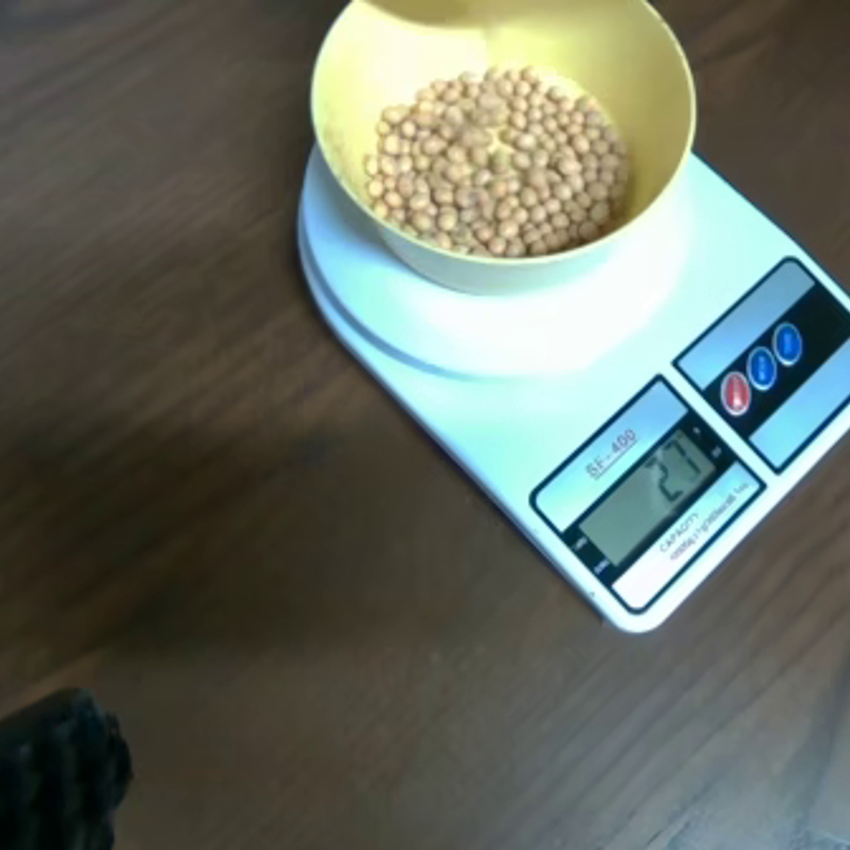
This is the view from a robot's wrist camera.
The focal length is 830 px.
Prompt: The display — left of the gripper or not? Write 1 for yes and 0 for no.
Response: 0

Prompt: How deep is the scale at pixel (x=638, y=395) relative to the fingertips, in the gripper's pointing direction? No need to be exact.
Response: 200 mm

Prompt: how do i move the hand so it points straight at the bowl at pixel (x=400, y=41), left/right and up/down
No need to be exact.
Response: left: 37 mm; up: 76 mm

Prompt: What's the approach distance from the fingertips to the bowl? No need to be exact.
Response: 237 mm

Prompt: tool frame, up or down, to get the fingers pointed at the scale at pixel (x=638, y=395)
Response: down

